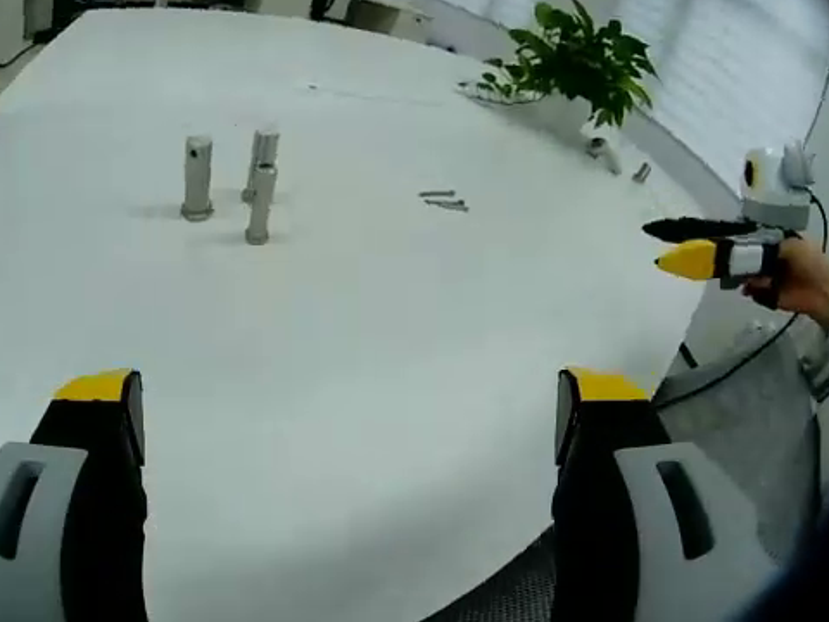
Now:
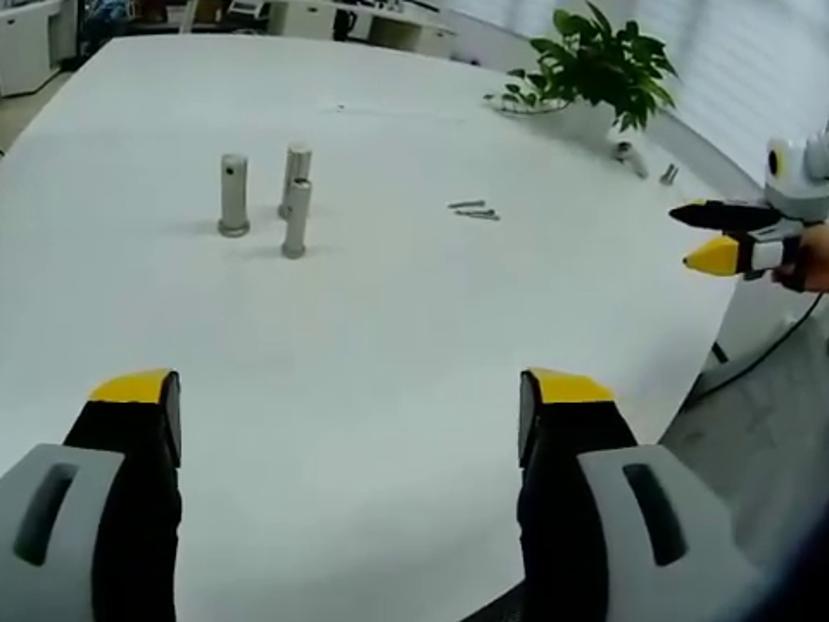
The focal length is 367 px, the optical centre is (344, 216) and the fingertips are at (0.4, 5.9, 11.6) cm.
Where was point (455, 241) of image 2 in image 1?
[423, 231]
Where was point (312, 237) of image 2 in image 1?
[277, 223]
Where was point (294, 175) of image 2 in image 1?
[260, 159]
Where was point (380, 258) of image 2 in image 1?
[344, 245]
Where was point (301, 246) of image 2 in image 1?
[264, 232]
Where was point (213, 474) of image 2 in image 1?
[180, 470]
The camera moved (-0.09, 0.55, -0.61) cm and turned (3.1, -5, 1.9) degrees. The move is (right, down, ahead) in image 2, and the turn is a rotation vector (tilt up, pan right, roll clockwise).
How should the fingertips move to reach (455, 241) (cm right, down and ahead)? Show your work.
In image 1: (423, 231)
Lens distortion: small
Without the rotation = (423, 231) rotated by (-3.1, 5, -1.9) degrees = (458, 248)
Parallax in y = 248 - 241 = 7 px, too small to triangulate
Depth ≈ 33.7 cm
Right of the camera ≈ 10.5 cm
Down from the camera ≈ 2.3 cm
Offset = (right, down, depth) - fingertips = (10.5, 2.3, 33.7) - (0.4, 5.9, 11.6) = (10.1, -3.6, 22.1) cm
Would the fingertips close on that exact spot? no
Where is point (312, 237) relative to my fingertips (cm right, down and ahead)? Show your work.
In image 1: (277, 223)
Lens distortion: small
Without the rotation = (277, 223) rotated by (-3.1, 5, -1.9) degrees = (310, 244)
Parallax in y = 244 - 237 = 7 px, too small to triangulate
Depth ≈ 30.2 cm
Right of the camera = (x - centre x) · depth / focal length = (312 - 344) · 30.2 / 367 = -2.6 cm
Down from the camera = (y - centre y) · depth / focal length = (237 - 216) · 30.2 / 367 = 1.7 cm
Offset = (right, down, depth) - fingertips = (-2.6, 1.7, 30.2) - (0.4, 5.9, 11.6) = (-3.0, -4.2, 18.6) cm
Would the fingertips close on that exact spot? no
